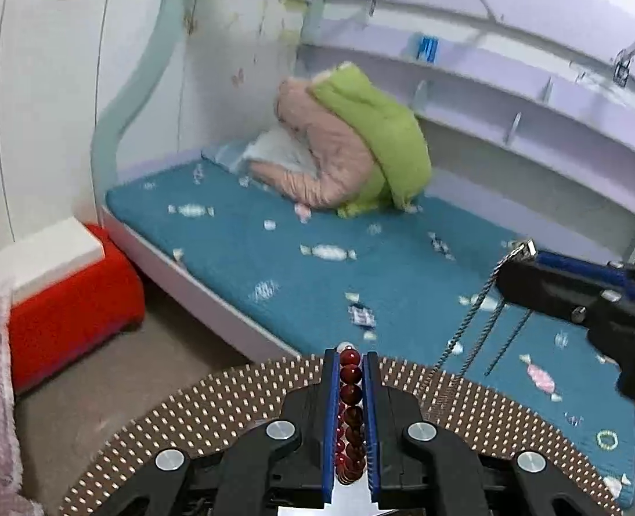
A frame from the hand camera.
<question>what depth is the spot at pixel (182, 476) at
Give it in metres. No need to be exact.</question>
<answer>0.06 metres</answer>
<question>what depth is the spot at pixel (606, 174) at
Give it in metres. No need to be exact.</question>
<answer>1.11 metres</answer>
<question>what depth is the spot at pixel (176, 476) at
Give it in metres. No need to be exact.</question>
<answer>0.06 metres</answer>
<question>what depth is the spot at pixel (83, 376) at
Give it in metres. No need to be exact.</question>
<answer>1.00 metres</answer>
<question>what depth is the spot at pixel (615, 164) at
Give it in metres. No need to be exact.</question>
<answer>1.06 metres</answer>
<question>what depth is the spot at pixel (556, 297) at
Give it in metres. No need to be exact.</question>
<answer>0.11 metres</answer>
